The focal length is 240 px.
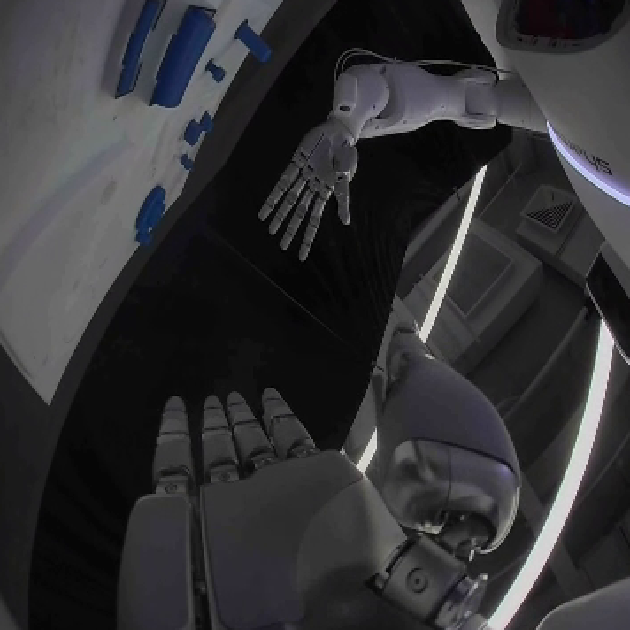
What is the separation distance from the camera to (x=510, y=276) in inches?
77.78

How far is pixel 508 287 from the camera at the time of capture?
197.1cm

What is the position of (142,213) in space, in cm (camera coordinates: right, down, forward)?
(-22.4, -10.5, 25.3)

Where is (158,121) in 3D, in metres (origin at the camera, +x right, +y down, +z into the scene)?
(-0.144, -0.141, 0.164)

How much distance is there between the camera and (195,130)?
0.236 m

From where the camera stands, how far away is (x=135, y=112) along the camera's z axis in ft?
0.402

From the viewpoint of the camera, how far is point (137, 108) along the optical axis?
0.122 m

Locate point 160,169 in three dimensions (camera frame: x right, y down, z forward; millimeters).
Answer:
(-194, -146, 242)

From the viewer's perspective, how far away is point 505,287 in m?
1.992

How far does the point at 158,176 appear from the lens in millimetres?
249

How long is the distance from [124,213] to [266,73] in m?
0.432

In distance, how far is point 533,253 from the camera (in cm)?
183.7

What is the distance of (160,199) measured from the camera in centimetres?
27.3
